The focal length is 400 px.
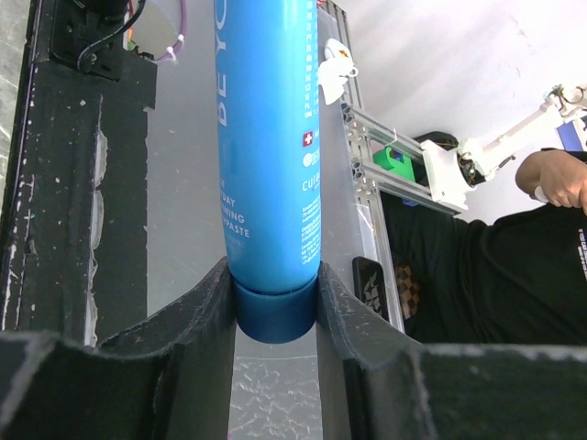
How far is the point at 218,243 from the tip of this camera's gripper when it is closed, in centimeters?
33.5

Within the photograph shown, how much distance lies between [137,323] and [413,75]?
1355 mm

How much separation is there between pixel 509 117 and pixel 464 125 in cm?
19.8

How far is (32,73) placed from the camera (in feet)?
1.262

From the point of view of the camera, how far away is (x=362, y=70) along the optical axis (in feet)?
4.471

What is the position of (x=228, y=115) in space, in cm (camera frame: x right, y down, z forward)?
(-1.6, -2.5, 9.6)

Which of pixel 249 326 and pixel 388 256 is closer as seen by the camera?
pixel 249 326

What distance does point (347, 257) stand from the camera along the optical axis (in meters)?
0.642

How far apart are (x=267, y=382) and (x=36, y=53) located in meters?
0.427

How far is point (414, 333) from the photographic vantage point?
37.98 inches

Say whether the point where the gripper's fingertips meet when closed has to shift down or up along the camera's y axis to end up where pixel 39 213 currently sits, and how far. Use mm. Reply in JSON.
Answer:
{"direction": "up", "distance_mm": 25}

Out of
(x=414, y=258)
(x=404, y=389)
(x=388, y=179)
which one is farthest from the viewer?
(x=414, y=258)

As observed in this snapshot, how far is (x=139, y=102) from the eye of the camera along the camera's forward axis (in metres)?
0.455

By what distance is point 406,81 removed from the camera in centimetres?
145.4

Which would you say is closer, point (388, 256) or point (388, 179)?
point (388, 256)

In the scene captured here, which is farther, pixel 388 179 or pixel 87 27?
pixel 388 179

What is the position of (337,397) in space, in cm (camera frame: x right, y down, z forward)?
(0.8, 3.0, 6.8)

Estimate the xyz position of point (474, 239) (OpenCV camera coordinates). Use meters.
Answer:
(0.449, 0.049, 0.973)

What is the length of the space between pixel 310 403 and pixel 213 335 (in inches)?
18.07

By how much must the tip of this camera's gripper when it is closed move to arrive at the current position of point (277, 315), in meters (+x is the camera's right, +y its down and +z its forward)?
(0.000, 0.011, -0.029)

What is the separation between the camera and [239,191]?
4.06 inches

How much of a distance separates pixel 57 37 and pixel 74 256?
22.9cm

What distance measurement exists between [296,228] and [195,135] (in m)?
0.424

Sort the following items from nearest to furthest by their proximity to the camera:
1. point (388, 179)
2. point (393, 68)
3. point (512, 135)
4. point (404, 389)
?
point (404, 389) < point (388, 179) < point (512, 135) < point (393, 68)

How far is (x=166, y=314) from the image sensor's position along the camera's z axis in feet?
0.301

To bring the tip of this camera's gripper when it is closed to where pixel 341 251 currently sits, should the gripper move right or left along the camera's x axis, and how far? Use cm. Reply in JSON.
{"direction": "right", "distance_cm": 8.2}

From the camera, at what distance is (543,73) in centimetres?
150.4
